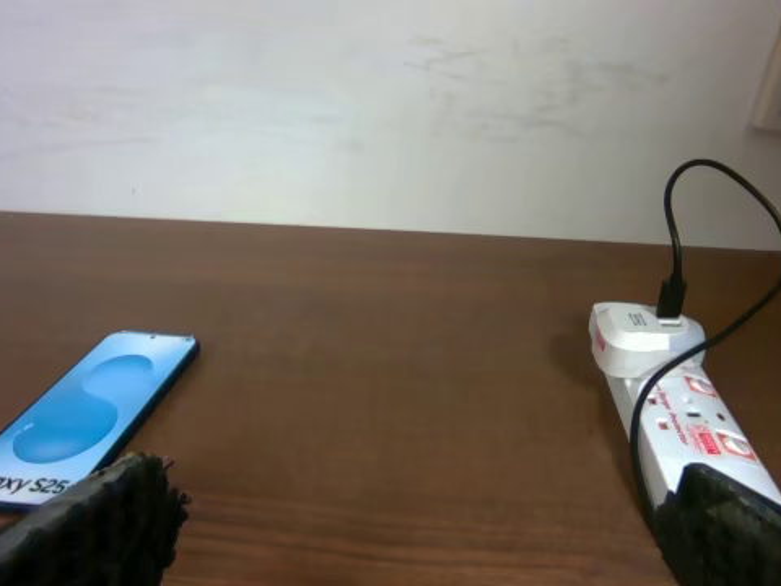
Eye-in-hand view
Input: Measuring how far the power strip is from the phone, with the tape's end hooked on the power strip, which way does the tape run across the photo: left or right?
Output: left
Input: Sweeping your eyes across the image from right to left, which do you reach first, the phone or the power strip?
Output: the power strip
